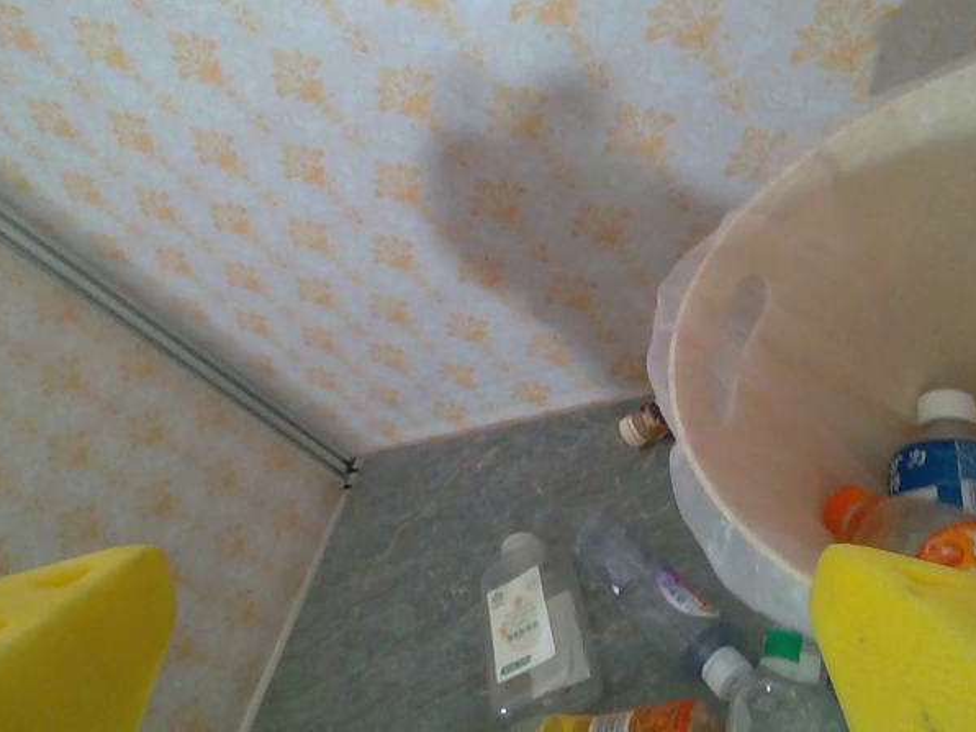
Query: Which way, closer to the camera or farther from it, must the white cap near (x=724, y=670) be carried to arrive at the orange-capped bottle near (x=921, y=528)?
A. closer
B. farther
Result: A.
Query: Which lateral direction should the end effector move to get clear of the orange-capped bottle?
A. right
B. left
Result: B.
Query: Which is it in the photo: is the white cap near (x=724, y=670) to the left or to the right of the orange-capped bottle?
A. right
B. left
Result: B.
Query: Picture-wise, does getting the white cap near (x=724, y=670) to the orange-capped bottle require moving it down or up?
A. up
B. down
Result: A.
